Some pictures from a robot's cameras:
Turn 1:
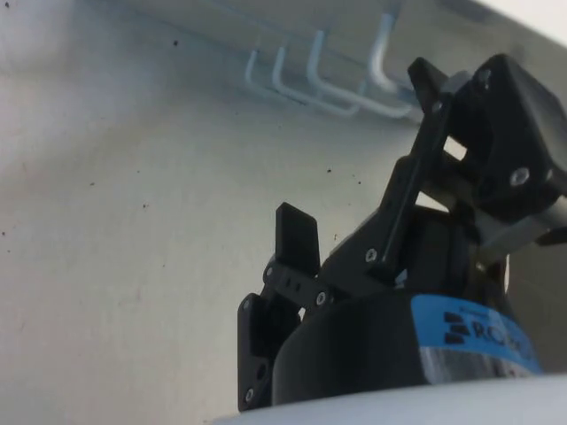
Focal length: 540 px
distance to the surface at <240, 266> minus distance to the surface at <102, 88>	0.070 metres
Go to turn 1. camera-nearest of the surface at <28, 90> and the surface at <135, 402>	The surface at <28, 90>
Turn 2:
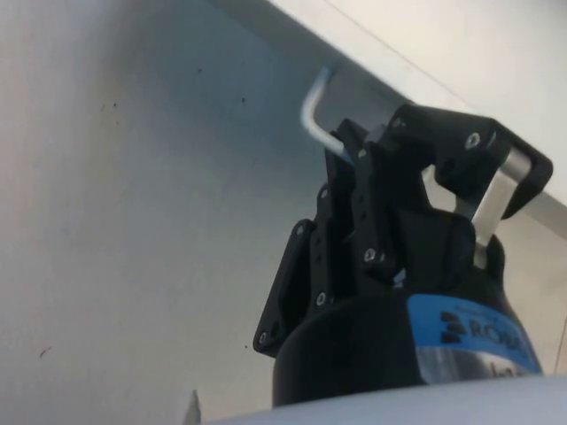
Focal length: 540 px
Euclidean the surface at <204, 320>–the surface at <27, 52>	0.297 metres
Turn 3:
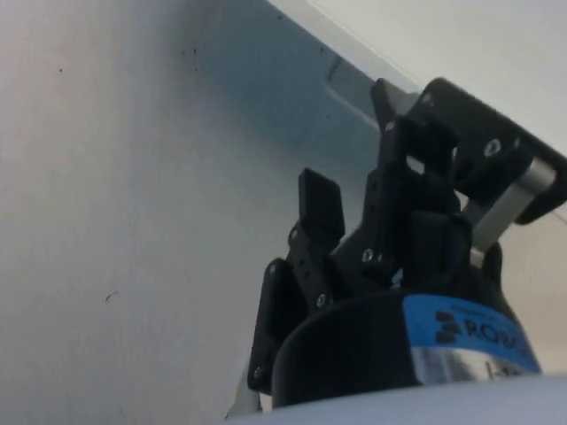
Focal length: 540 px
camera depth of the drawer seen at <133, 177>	0.521 metres
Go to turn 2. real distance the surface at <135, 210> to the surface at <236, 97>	0.145 metres
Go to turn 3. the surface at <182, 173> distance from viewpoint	0.520 metres
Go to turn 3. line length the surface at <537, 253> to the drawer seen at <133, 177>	0.400 metres
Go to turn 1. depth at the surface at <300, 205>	0.531 metres
